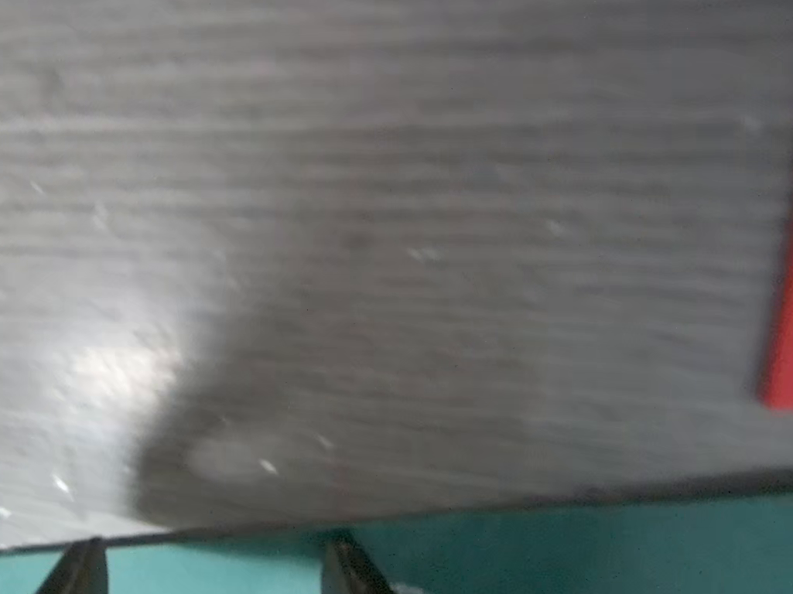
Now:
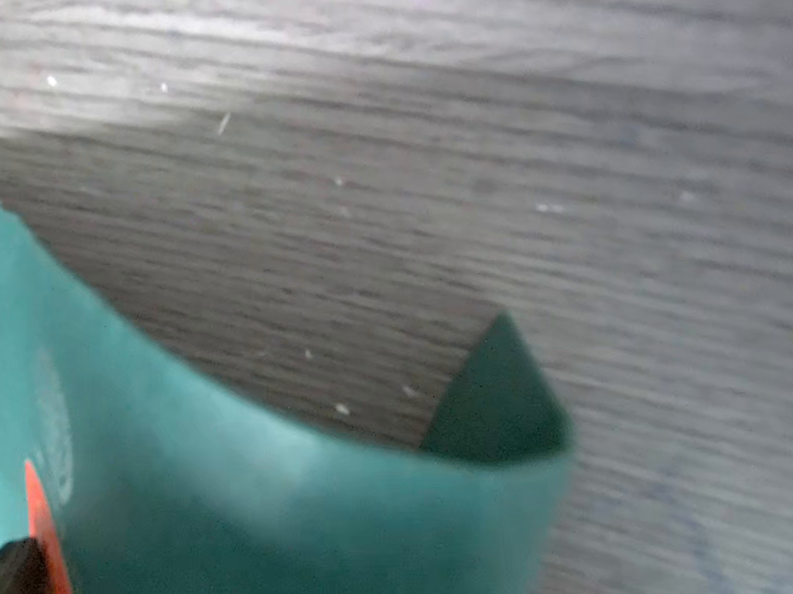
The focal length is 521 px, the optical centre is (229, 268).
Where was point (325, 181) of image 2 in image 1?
[206, 257]
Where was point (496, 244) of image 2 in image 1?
[380, 296]
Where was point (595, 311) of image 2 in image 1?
[487, 347]
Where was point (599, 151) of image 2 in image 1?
[462, 194]
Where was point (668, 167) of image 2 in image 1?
[531, 200]
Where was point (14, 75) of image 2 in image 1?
out of view
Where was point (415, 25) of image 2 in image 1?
[259, 95]
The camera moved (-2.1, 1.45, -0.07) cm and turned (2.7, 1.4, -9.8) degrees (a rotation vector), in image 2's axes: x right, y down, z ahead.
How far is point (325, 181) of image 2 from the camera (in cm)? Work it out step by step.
Same point in image 1: (206, 257)
Lens distortion: small
Corrected for the turn = (206, 257) rotated by (-2.7, -1.4, 9.8) degrees = (193, 277)
Disparity in x = 193 - 325 = -132 px
Pixels from centre = 193 - 229 = -36 px
Depth = (focal length · move right - pixels from centre · move ahead) / disparity = (521 · (-2.1) - (-36) · (-0.07)) / (-132) = (-1094.1 - 2.52) / (-132) = -1096.62 / (-132) = 8.3 cm
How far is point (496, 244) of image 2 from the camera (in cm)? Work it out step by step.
Same point in image 1: (380, 296)
Lens distortion: small
Corrected for the turn = (380, 296) rotated by (-2.7, -1.4, 9.8) degrees = (358, 345)
Disparity in x = 358 - 496 = -138 px
Pixels from centre = 358 - 229 = 129 px
Depth = (focal length · move right - pixels from centre · move ahead) / disparity = (521 · (-2.1) - 129 · (-0.07)) / (-138) = (-1094.1 - (-9.03)) / (-138) = -1085.07 / (-138) = 7.9 cm
